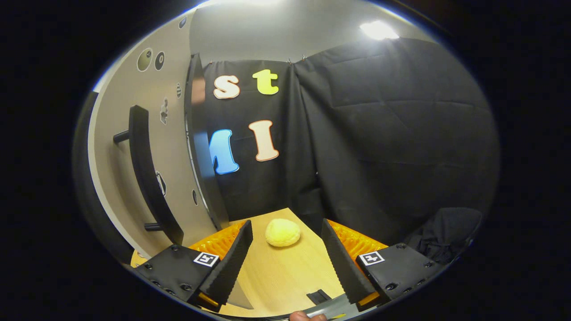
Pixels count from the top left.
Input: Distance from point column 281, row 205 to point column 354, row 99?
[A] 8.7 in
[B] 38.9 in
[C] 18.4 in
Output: [B]
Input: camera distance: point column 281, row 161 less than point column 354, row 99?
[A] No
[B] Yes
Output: [A]
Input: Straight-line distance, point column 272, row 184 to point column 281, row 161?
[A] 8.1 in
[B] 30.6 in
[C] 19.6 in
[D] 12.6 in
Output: [A]
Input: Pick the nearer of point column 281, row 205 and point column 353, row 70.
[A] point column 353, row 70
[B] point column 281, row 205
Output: [A]
